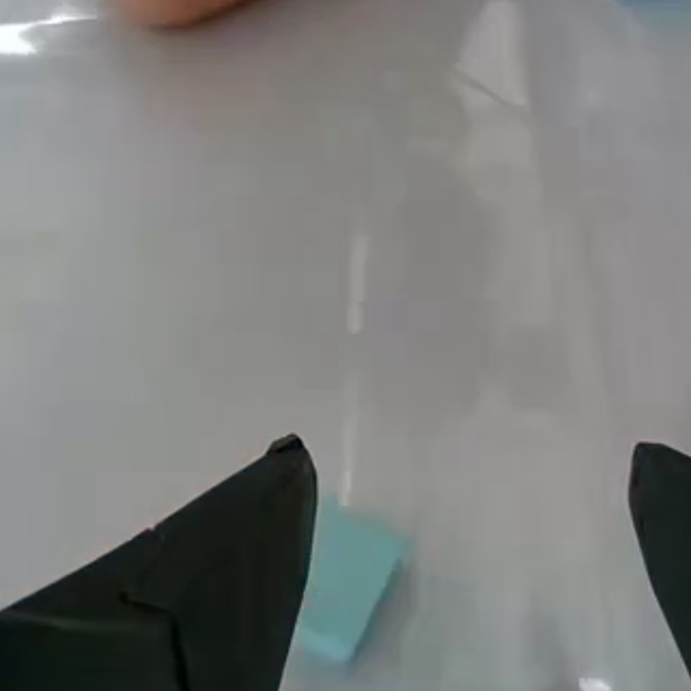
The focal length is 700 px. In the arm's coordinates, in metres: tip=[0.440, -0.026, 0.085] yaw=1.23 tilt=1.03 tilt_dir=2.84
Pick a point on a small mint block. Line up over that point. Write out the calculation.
Small mint block: at (345, 586)
Spot straight below the gripper: (477, 608)
Offset right in the picture: about -0.028 m
Offset up in the picture: about 0.001 m
Picture right, in the arm's axes = (cos(yaw), sin(yaw)) = (cos(1.23), sin(1.23)) = (0.334, 0.942)
Picture up, in the arm's axes = (-sin(yaw), cos(yaw)) = (-0.942, 0.334)
Move = offset right * picture right + offset up * picture up = -0.028 * (0.334, 0.942) + 0.001 * (-0.942, 0.334) = (-0.010, -0.026) m
Goal = tip + move = (0.440, -0.026) + (-0.010, -0.026) = (0.430, -0.052) m
Distance to move = sqrt((-0.010)^2 + (-0.026)^2) = 0.028 m
Already lined up (within 0.02 m)? 0.028 >= 0.02, so no
